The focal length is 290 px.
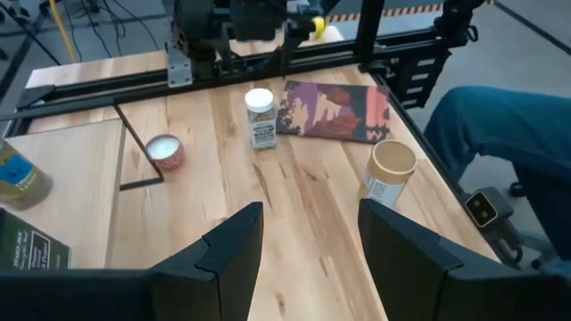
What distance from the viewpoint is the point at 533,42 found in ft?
6.784

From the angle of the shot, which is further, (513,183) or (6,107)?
(6,107)

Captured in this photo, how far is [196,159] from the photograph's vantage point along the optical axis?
52.5cm

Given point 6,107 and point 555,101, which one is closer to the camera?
point 555,101

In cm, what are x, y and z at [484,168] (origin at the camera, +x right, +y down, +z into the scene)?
(92.0, 2.2, 134.4)

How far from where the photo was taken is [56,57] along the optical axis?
201.6cm

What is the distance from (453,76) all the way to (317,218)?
5.952 feet

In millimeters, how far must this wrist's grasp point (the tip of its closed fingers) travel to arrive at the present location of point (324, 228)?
343

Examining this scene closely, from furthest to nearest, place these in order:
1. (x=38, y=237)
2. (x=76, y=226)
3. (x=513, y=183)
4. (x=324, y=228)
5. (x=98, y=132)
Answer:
(x=513, y=183) > (x=324, y=228) > (x=98, y=132) > (x=76, y=226) > (x=38, y=237)

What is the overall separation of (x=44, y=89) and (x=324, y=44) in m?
0.641

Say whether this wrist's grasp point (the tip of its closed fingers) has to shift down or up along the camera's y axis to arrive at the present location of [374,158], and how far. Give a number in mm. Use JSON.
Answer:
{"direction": "up", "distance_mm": 26}

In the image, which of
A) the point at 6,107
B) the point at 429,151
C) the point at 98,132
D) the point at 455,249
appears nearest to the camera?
the point at 455,249

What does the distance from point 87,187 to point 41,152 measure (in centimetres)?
9.4

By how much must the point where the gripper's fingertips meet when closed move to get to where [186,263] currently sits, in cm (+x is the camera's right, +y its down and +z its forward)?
(-3.1, 0.2, -4.9)

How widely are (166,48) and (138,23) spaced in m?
1.915

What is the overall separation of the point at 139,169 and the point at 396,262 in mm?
523

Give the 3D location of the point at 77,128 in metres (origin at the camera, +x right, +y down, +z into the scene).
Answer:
(-0.270, -0.044, 0.367)

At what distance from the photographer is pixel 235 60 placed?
67.3 cm

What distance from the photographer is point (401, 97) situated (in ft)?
2.664

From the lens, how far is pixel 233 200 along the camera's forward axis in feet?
1.547

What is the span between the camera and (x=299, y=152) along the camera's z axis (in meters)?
0.531

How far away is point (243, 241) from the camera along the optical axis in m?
0.073

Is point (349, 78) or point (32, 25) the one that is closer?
point (349, 78)

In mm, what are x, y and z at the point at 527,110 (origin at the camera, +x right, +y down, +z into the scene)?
(511, -113, 608)

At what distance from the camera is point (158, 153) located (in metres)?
0.488

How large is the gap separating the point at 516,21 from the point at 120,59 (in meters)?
2.848

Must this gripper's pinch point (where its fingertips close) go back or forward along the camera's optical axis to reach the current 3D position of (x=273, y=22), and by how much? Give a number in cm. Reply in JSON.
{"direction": "forward", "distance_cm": 20.7}
